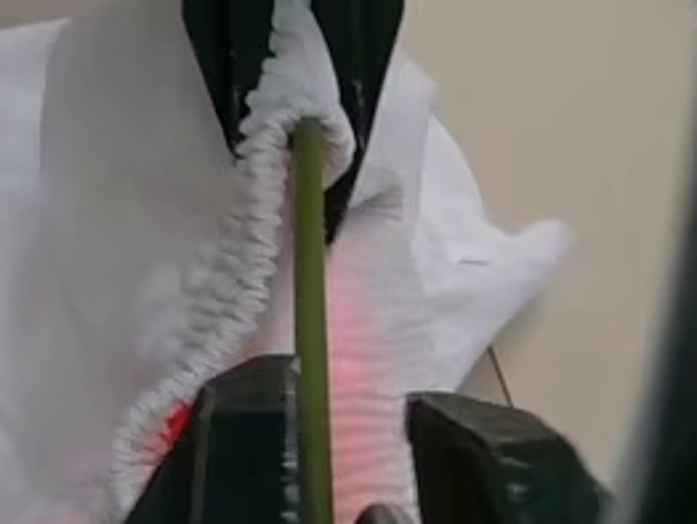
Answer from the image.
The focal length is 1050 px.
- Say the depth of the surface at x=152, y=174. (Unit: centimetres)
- 18.8 centimetres
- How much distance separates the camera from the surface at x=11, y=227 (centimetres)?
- 31.1 centimetres
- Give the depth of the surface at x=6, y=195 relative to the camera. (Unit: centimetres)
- 31.6 centimetres
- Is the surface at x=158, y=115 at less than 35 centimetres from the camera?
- Yes
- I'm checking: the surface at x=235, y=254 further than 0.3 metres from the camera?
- No
